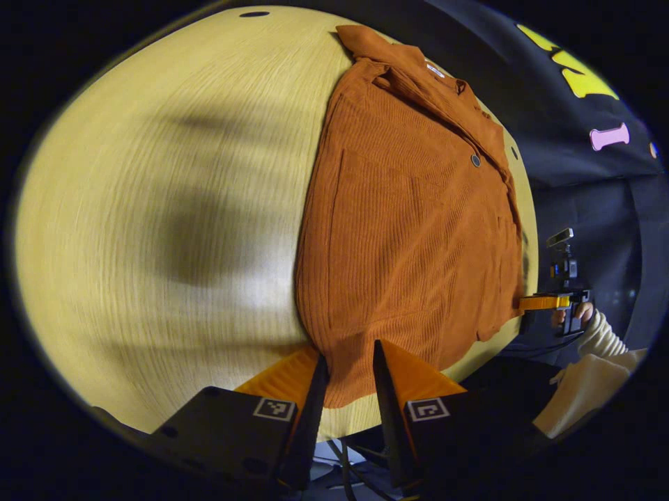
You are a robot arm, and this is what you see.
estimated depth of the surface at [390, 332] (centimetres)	15.2
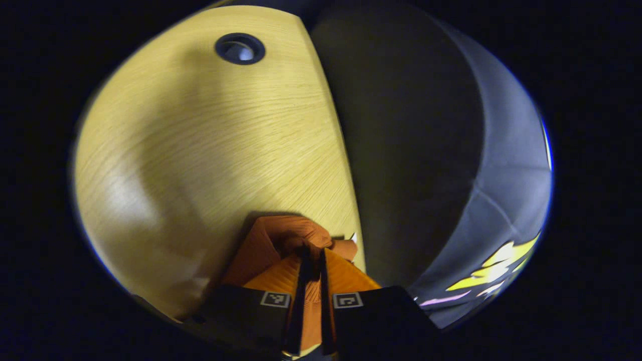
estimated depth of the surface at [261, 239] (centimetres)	8.7
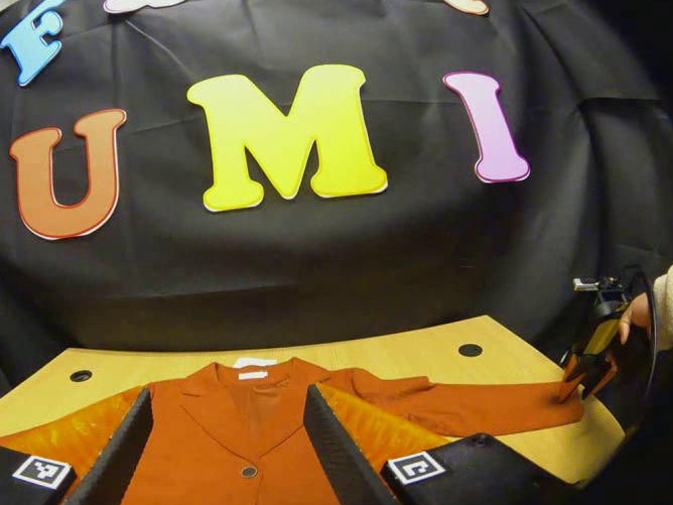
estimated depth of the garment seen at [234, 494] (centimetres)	25.7
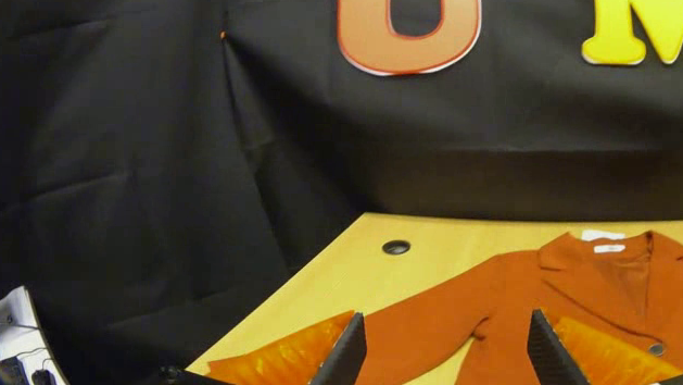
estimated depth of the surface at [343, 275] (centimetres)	56.6
